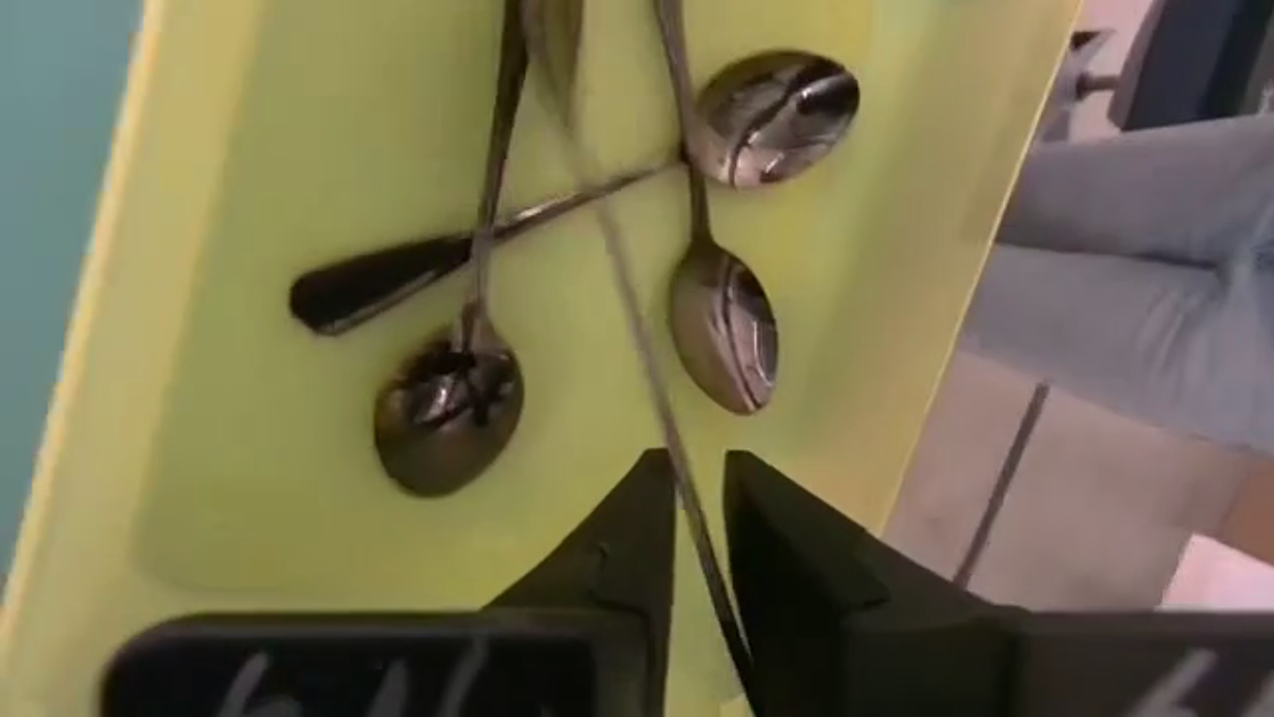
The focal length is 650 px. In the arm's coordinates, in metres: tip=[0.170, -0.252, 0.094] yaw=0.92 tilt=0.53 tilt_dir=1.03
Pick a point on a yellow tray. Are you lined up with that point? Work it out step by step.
Yellow tray: pixel (303, 132)
Where the gripper would land: (516, 350)
Error right in the image ≈ -0.048 m
Error up in the image ≈ 0.059 m
Image right, in the arm's axes = (cos(yaw), sin(yaw)) = (cos(0.92), sin(0.92)) = (0.606, 0.796)
Image up, in the arm's axes = (-sin(yaw), cos(yaw)) = (-0.796, 0.606)
Move = error right × image right + error up × image up = -0.048 × (0.606, 0.796) + 0.059 × (-0.796, 0.606) = (-0.076, -0.002) m
Target = tip + move = (0.170, -0.252) + (-0.076, -0.002) = (0.094, -0.254) m
Length of the move = √((-0.076)² + (-0.002)²) = 0.076 m
Lined up (within 0.02 m)? 0.076 ≥ 0.02, so no
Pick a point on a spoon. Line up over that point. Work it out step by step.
Spoon: pixel (448, 405)
Where the gripper would land: (516, 350)
Error right in the image ≈ -0.020 m
Error up in the image ≈ -0.013 m
Image right, in the arm's axes = (cos(yaw), sin(yaw)) = (cos(0.92), sin(0.92)) = (0.606, 0.796)
Image up, in the arm's axes = (-sin(yaw), cos(yaw)) = (-0.796, 0.606)
Move = error right × image right + error up × image up = -0.020 × (0.606, 0.796) + (-0.013) × (-0.796, 0.606) = (-0.002, -0.024) m
Target = tip + move = (0.170, -0.252) + (-0.002, -0.024) = (0.168, -0.276) m
Length of the move = √((-0.002)² + (-0.024)²) = 0.024 m
Lined up before moving (within 0.02 m)? 0.024 ≥ 0.02, so no
